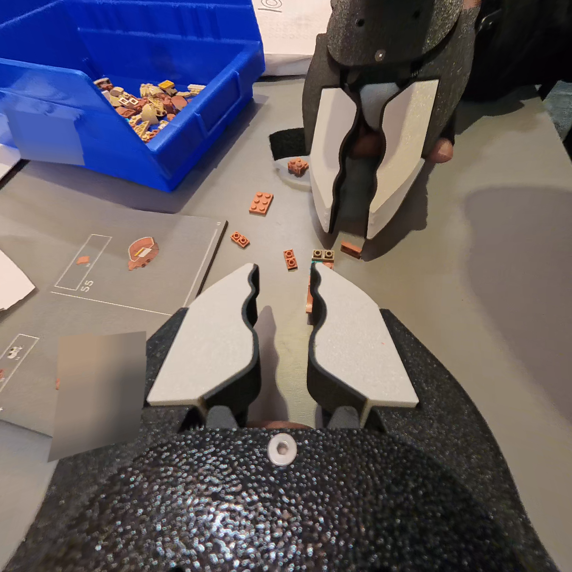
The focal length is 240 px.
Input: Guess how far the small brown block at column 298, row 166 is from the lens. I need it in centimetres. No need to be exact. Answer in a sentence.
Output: The small brown block at column 298, row 166 appears at a camera distance of 23 centimetres.
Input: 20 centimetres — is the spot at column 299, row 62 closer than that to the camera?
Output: No.
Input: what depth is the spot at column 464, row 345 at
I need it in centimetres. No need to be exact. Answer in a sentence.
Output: The spot at column 464, row 345 sits 15 centimetres from the camera.
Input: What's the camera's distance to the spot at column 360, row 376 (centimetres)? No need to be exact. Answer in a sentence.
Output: From the viewpoint of this photo, the spot at column 360, row 376 is 7 centimetres away.
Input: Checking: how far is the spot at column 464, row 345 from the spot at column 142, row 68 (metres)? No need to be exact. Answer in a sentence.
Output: The 3D distance between the spot at column 464, row 345 and the spot at column 142, row 68 comes to 0.50 metres.
